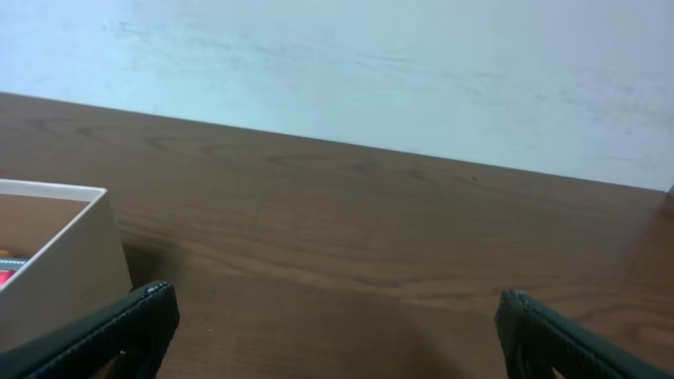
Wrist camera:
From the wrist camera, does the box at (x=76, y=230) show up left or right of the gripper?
left
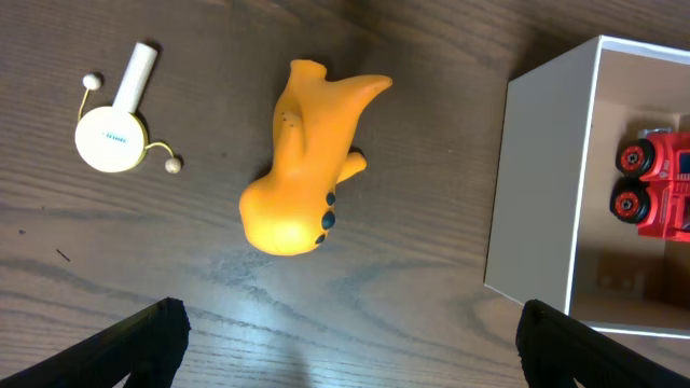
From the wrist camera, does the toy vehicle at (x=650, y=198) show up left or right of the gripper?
right
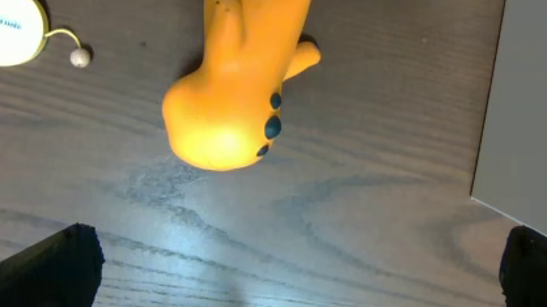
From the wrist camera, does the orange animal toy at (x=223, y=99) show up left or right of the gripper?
left
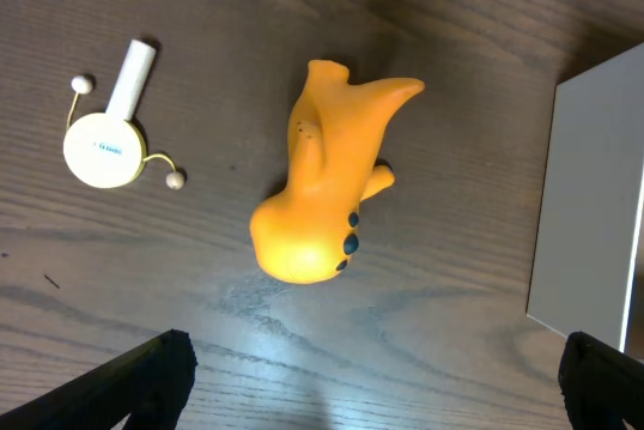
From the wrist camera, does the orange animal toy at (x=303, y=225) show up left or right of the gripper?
left
